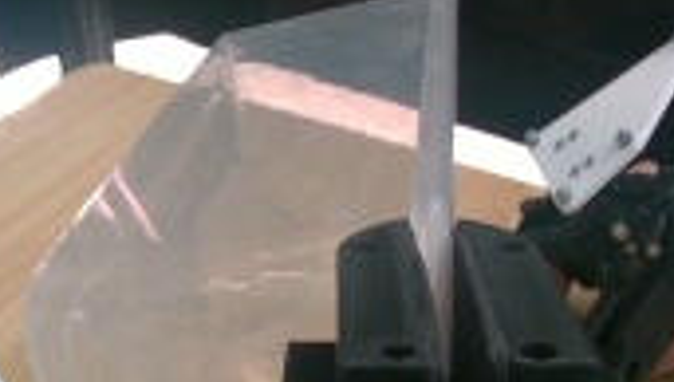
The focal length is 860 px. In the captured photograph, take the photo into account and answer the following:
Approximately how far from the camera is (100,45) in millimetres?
1594

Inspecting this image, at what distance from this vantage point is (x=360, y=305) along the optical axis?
0.290 ft

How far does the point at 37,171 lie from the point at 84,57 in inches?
43.17

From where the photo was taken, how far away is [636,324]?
361mm

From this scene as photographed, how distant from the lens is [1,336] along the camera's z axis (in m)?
0.431

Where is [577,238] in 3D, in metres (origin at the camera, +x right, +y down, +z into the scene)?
(0.115, 0.023, 0.409)

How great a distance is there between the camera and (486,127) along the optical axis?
1458mm

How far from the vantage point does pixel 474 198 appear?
552 millimetres

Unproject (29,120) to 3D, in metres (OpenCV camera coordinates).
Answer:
(-0.212, -0.048, 0.600)

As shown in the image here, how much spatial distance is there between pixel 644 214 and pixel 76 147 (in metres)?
0.376

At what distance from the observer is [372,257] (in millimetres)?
99

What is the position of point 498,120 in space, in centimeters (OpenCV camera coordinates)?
(27.0, -11.6, 144.3)

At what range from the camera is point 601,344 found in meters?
0.366

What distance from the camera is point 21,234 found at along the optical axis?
0.498m

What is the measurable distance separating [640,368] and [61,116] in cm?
42.5
